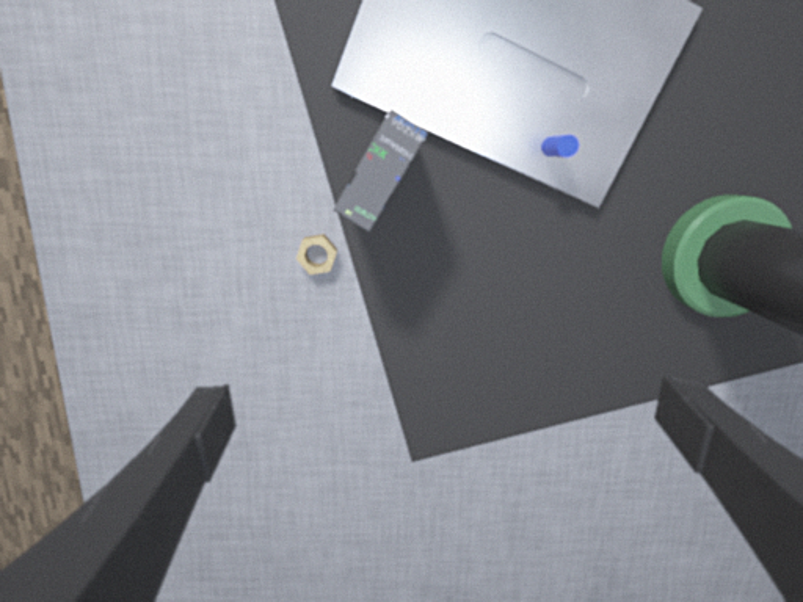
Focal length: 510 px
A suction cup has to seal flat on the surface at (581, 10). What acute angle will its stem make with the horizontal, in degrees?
90

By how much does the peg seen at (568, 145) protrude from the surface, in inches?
1.3

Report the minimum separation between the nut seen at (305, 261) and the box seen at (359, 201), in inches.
1.2

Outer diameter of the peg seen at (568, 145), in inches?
0.5

